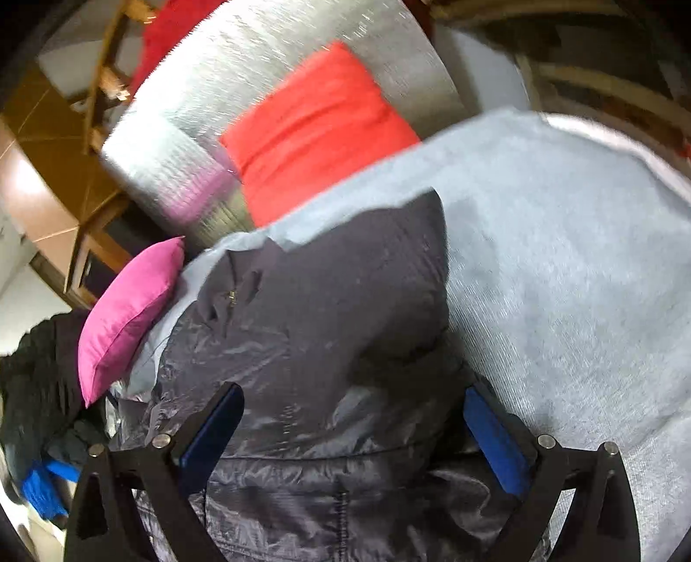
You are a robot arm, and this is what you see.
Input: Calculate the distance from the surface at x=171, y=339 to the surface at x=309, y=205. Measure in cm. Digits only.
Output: 33.8
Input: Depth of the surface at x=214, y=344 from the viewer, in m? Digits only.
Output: 0.319
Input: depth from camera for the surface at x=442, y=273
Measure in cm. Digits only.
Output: 18.7
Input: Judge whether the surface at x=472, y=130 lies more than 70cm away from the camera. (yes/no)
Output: no
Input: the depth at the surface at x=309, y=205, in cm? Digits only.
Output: 47.4
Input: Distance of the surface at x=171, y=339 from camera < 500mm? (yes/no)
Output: yes
